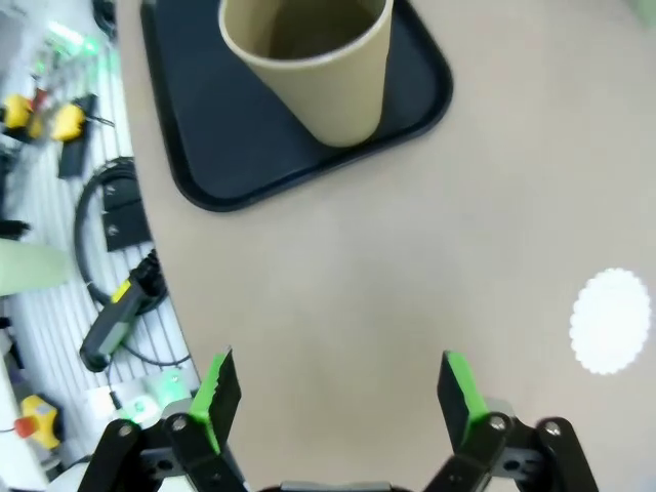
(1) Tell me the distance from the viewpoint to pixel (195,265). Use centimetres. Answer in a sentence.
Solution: The z-distance from the camera to pixel (195,265) is 32.7 cm.
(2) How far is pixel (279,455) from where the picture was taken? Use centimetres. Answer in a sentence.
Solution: Pixel (279,455) appears at a camera distance of 31.6 cm.
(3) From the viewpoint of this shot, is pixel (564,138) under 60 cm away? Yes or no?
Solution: yes
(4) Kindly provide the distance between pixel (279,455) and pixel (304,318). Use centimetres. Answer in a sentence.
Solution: Between pixel (279,455) and pixel (304,318), the distance is 13.8 cm.
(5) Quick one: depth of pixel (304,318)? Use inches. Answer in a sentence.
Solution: In this image, the depth of pixel (304,318) is roughly 12.3 in.
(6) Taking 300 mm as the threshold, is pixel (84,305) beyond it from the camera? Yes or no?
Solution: yes
